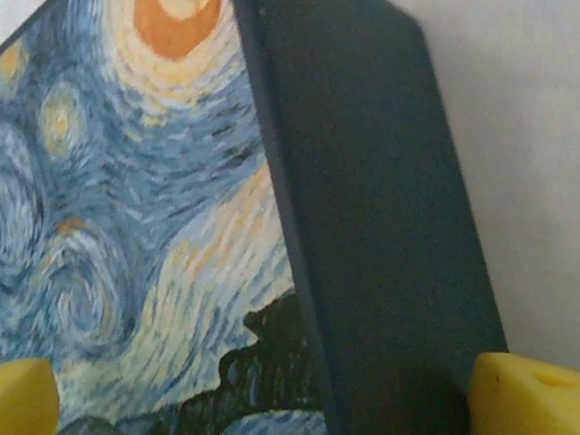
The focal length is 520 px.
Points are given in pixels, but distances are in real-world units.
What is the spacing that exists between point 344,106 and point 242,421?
0.169ft

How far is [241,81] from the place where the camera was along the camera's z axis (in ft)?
0.239

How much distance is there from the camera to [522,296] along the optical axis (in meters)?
0.123

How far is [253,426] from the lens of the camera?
0.075m

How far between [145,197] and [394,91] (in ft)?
0.177

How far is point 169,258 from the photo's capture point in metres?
0.084

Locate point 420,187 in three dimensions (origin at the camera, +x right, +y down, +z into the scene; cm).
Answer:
(2.6, -0.6, 10.4)

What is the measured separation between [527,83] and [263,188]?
0.254 ft

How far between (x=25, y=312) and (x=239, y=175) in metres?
0.068

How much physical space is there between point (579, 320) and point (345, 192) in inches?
2.74

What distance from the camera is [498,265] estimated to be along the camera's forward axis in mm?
125

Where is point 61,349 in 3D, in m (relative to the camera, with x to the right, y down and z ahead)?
(-0.046, 0.027, 0.103)

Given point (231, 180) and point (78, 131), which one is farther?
point (78, 131)

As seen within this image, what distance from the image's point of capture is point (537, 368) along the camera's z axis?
0.283 feet

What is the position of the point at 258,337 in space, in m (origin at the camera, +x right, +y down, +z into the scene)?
(-0.005, 0.017, 0.074)

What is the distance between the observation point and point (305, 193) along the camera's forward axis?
0.071m

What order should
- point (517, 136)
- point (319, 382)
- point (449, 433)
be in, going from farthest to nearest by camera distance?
point (517, 136)
point (449, 433)
point (319, 382)

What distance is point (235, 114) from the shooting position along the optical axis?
0.074m

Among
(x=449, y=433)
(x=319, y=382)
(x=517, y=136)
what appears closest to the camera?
(x=319, y=382)

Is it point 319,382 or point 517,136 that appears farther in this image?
point 517,136

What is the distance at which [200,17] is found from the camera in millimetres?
76

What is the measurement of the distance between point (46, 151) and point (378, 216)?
0.068 m

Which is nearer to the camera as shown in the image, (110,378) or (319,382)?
(319,382)
